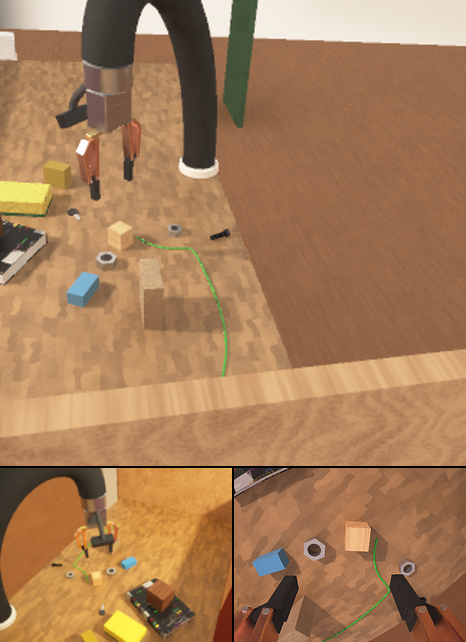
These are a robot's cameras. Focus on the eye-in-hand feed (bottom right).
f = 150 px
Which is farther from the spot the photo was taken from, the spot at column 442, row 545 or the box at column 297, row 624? the spot at column 442, row 545
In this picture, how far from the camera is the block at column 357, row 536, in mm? 198 mm
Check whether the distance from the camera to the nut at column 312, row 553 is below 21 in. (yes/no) yes
